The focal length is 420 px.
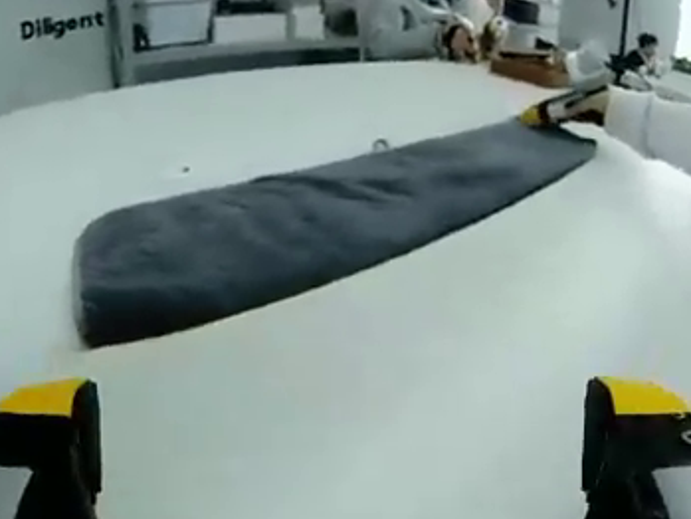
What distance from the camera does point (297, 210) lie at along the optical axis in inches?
14.13

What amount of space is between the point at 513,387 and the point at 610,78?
0.571 m

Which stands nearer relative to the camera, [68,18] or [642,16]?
[68,18]

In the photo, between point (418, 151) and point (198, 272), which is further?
point (418, 151)

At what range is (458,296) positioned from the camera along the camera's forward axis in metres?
0.290

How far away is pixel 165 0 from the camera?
1.749 m

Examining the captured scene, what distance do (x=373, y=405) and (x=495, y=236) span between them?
21.5 centimetres

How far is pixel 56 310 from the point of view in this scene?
24.1 cm

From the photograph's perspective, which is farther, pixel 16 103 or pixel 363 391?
pixel 16 103

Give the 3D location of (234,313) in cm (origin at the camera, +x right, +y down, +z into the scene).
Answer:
(-7.1, 3.6, 26.5)

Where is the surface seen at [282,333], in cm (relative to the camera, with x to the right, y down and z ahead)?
(-3.8, 4.6, 25.2)

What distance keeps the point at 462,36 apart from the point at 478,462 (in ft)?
5.187

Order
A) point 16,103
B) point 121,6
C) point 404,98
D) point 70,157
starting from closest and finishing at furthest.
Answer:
point 70,157 → point 404,98 → point 121,6 → point 16,103

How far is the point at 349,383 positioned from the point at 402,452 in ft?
0.168

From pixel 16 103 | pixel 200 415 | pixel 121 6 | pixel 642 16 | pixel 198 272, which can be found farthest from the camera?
pixel 642 16

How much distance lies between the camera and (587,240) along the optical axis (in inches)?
14.16

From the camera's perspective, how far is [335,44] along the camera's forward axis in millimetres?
2363

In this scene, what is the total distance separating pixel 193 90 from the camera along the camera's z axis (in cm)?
81.5

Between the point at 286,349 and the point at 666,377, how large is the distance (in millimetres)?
252

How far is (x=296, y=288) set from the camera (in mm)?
288

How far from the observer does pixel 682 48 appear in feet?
11.842

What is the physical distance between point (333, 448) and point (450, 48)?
160.1 centimetres

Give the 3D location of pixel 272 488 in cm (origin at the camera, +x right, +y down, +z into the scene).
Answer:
(-3.2, 10.4, 16.8)
